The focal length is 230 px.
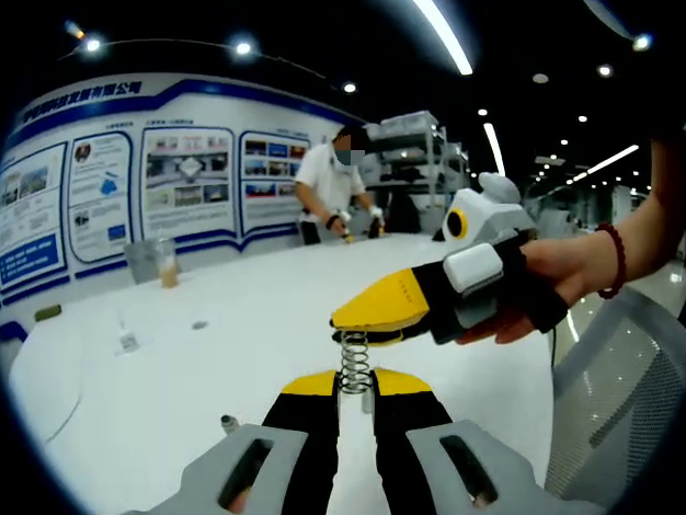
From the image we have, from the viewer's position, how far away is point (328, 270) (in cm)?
83.4

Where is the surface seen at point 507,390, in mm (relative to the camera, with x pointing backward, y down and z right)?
(-203, 169, 208)

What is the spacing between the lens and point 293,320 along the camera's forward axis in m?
0.45

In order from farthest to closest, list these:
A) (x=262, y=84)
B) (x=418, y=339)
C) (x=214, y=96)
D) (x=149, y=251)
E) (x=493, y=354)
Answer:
(x=262, y=84)
(x=214, y=96)
(x=149, y=251)
(x=418, y=339)
(x=493, y=354)

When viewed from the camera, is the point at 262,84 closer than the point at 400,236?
No

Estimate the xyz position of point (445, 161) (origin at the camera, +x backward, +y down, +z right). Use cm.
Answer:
(-277.5, -132.3, 139.6)

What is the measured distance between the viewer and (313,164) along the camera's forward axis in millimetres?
1431

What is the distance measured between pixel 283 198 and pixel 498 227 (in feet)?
8.54

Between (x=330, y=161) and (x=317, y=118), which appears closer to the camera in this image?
(x=330, y=161)

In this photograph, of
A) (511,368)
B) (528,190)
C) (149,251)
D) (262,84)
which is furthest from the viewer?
(528,190)

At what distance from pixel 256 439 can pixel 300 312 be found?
44.9cm

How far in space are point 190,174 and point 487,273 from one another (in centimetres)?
228.1

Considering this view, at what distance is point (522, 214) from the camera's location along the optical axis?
14.5 centimetres

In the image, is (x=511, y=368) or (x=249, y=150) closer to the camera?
(x=511, y=368)

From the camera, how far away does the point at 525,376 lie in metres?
0.21

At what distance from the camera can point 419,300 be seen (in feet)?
0.36

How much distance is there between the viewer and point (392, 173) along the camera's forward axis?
2316 mm

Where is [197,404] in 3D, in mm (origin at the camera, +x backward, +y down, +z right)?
(-207, 185, -185)

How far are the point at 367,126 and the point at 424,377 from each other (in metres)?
2.88

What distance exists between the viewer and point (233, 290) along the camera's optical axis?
0.64 m

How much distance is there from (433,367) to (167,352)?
446 millimetres

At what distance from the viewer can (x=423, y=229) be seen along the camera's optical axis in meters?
2.39

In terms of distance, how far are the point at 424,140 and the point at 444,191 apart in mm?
901
